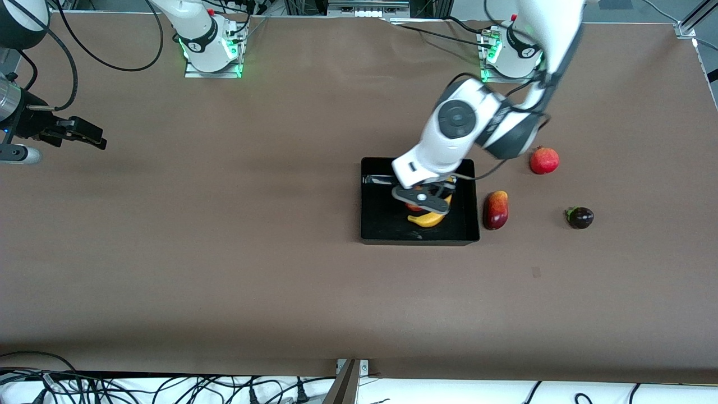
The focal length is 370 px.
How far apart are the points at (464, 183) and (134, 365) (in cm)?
104.5
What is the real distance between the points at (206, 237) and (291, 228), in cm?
25.3
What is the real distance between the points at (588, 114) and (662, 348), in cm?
72.1
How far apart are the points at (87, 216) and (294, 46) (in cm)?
86.3
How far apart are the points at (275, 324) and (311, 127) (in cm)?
61.5
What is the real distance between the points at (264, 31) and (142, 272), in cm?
90.3
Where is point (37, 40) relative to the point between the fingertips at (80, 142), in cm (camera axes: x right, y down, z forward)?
11.6, -10.5, -23.0
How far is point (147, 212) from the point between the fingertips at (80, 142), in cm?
40.2
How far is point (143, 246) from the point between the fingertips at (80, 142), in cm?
41.7
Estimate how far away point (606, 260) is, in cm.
105.7
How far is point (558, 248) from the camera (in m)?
1.067
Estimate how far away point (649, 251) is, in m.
1.062
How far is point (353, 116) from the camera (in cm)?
121.2
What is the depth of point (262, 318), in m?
1.004
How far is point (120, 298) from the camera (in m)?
1.020
